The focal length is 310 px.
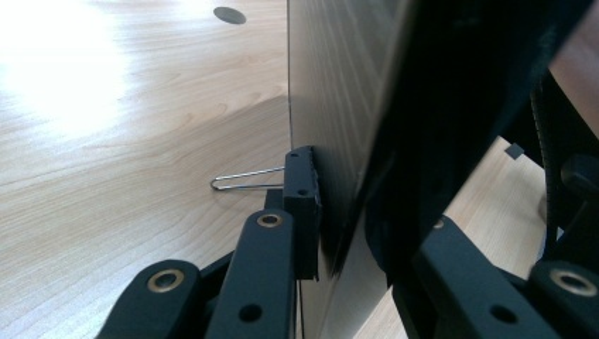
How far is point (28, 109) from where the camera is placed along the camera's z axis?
9.91 inches

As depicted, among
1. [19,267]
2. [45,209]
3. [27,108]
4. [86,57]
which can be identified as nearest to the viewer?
[19,267]

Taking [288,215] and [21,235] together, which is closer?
[288,215]

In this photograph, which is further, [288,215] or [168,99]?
[168,99]

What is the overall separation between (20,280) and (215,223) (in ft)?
0.390

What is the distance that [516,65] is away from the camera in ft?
0.124

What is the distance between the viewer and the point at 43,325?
171 mm

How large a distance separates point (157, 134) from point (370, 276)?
0.850ft

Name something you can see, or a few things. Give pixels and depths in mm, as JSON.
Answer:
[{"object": "board", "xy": [332, 106], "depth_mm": 78}]

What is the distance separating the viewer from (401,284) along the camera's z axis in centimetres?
7.0

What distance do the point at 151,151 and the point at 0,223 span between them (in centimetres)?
10.7

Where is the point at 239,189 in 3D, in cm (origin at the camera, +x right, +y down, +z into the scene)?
(-5.3, 1.8, 27.1)

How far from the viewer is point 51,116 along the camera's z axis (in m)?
0.254

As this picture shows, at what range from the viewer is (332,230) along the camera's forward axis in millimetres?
75

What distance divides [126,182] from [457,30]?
257mm

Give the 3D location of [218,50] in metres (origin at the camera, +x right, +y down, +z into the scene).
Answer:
(-0.105, -0.154, 0.394)

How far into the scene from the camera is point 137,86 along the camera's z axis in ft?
1.008

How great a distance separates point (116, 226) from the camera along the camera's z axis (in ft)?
0.711
